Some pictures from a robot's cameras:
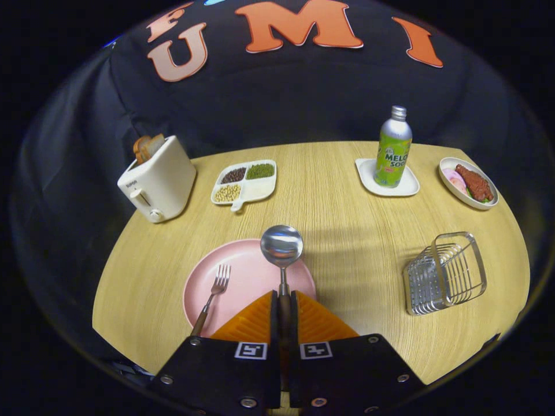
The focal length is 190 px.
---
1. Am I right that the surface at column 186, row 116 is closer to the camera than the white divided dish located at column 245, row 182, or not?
No.
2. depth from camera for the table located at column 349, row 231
Around 31.1 cm.
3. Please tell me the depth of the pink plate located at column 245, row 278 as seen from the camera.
Around 27.9 cm.
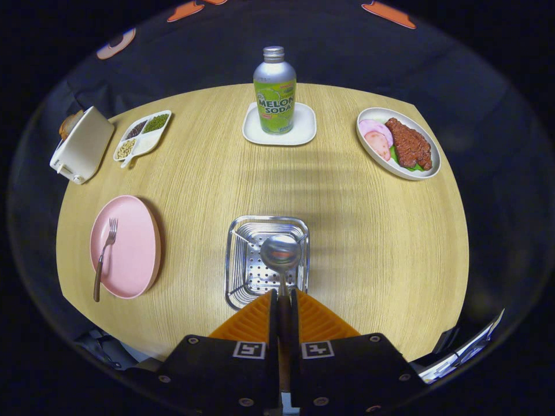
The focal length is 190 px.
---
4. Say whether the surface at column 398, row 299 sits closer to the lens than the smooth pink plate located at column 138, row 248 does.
Yes.
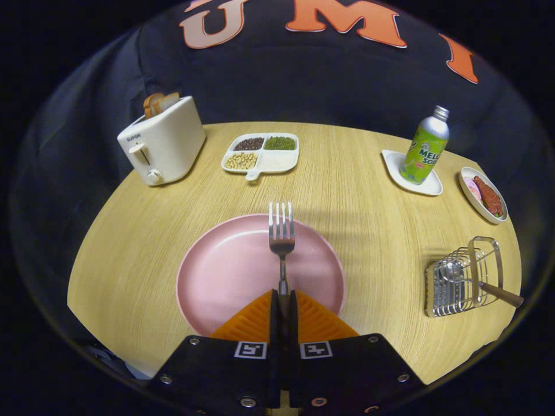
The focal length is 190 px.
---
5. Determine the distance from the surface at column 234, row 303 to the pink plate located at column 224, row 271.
Around 5.0 cm.
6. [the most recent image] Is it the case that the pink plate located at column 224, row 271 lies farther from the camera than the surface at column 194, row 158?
No.
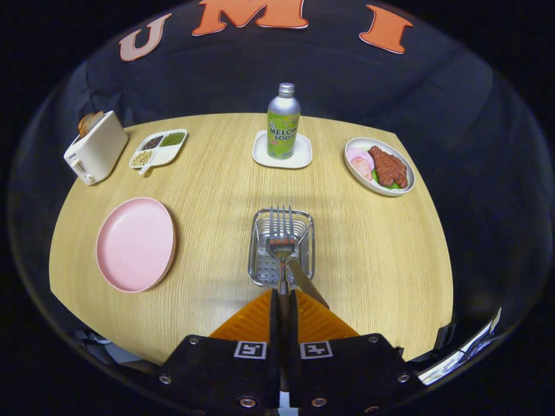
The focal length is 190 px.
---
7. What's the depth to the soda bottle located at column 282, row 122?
Around 30.9 cm.
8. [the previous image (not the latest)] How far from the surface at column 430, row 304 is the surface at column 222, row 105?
Around 89.4 cm.
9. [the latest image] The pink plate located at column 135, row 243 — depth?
Around 28.3 cm.
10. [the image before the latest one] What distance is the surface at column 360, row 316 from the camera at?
Around 17.9 cm.
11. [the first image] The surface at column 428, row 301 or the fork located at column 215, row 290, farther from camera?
The fork located at column 215, row 290.
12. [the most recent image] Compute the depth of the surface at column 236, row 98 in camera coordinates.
Around 55.7 cm.
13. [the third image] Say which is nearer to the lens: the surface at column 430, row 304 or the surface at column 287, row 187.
The surface at column 430, row 304.
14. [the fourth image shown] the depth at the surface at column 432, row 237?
Around 31.2 cm.
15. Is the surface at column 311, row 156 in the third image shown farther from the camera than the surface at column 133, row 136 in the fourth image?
No.
